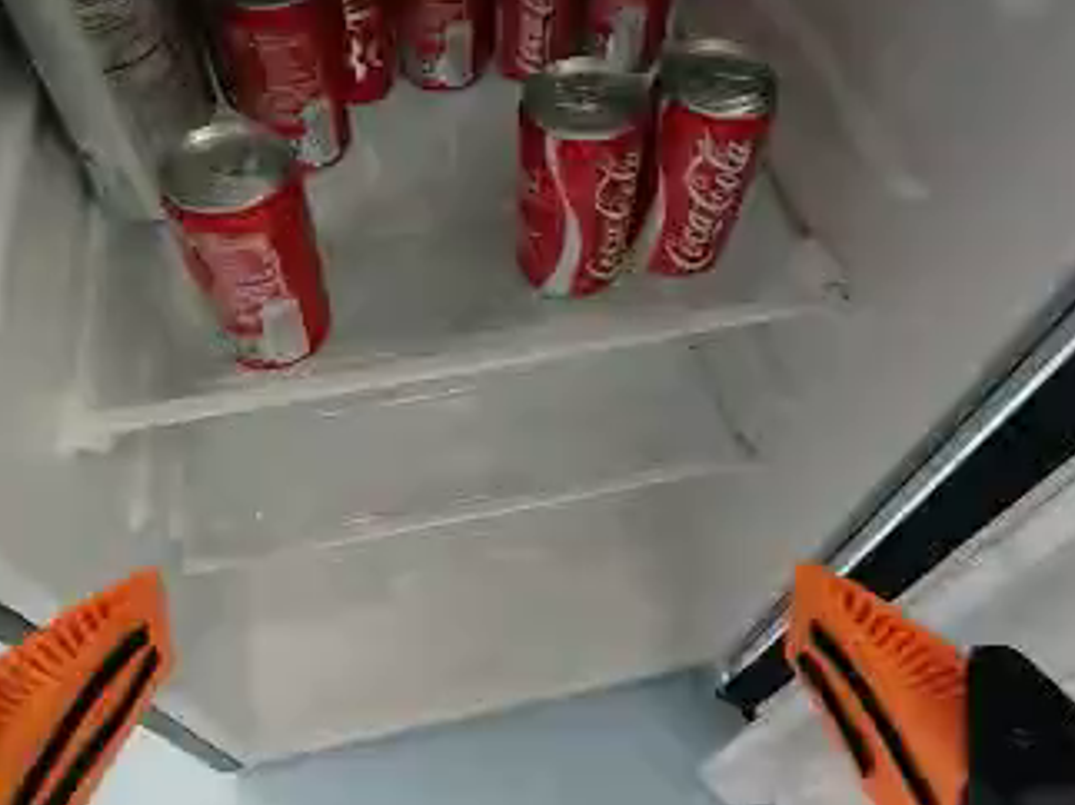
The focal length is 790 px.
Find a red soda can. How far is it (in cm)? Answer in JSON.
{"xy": [231, 177], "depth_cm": 31.7}
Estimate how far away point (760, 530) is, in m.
0.567
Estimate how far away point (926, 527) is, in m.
0.398
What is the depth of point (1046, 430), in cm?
31.6
